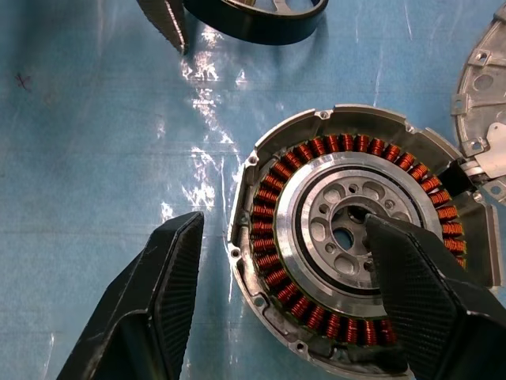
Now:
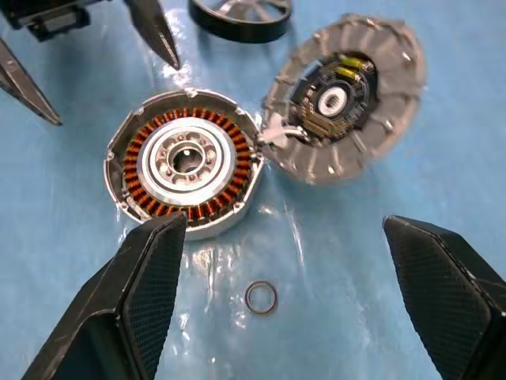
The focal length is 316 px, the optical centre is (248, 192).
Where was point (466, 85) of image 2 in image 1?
out of view
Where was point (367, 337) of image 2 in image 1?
out of view
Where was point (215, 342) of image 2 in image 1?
out of view
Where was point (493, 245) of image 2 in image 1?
out of view
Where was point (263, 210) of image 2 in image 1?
hidden
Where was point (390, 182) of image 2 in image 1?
hidden
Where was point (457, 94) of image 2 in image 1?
out of view
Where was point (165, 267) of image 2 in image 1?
on the gripper
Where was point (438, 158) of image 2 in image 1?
hidden
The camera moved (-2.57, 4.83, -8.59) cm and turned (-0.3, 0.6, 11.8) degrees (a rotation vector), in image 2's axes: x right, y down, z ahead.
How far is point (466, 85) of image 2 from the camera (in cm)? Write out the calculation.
Match in image 1: out of view, so can't triangulate
Depth by eye ≈ 24.8 cm
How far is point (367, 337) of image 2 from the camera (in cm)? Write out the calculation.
Match in image 1: out of view, so can't triangulate
Depth by eye ≈ 18.3 cm
